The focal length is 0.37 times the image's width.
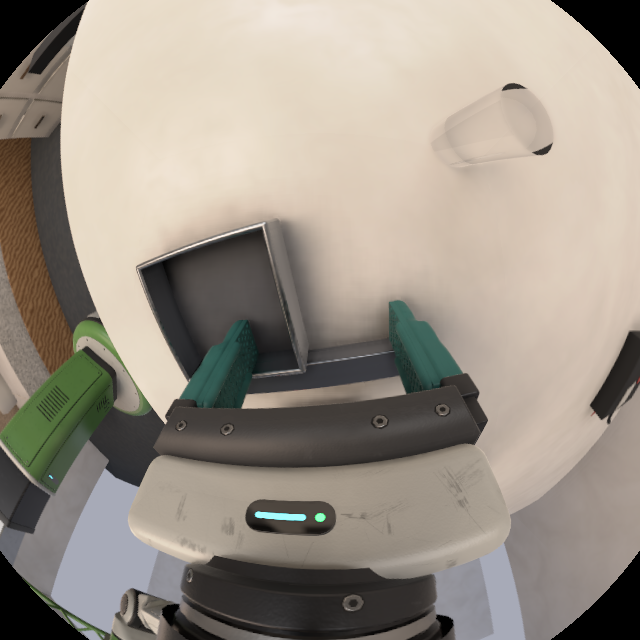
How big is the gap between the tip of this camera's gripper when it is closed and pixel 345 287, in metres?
0.03

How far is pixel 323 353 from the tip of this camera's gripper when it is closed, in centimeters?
2.0

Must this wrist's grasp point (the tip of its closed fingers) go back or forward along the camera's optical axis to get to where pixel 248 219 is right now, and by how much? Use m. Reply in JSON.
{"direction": "back", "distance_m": 0.023}

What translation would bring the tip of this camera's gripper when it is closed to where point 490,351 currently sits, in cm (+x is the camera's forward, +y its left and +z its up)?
(1.8, -15.1, -2.2)

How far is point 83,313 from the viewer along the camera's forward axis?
1006mm

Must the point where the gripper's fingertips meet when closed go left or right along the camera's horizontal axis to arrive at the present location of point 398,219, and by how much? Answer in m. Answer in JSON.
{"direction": "right", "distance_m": 0.047}

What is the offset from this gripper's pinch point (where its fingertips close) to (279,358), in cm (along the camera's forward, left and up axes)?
(0.1, 2.7, -2.0)

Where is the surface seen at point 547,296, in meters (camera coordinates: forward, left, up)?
(0.145, -0.207, 0.021)

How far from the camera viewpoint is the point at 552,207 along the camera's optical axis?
4.33 inches

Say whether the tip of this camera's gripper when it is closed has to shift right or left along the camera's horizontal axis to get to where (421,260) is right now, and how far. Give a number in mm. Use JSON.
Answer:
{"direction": "right", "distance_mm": 65}

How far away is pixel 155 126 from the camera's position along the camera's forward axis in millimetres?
96

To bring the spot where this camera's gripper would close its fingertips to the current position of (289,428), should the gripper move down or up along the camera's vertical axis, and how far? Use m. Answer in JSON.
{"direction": "down", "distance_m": 0.023}

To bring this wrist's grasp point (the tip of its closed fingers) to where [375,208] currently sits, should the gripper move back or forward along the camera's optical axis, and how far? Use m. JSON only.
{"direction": "back", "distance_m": 0.027}

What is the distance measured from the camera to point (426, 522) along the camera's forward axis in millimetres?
31

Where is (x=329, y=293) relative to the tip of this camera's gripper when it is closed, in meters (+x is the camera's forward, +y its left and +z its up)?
(-0.001, -0.006, 0.023)

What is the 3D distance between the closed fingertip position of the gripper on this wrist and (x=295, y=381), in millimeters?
42

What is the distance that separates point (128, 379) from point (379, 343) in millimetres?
734

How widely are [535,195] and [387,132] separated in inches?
4.92

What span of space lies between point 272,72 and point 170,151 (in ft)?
0.27

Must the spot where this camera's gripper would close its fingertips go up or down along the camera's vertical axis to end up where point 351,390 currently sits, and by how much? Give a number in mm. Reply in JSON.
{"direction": "down", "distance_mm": 52}
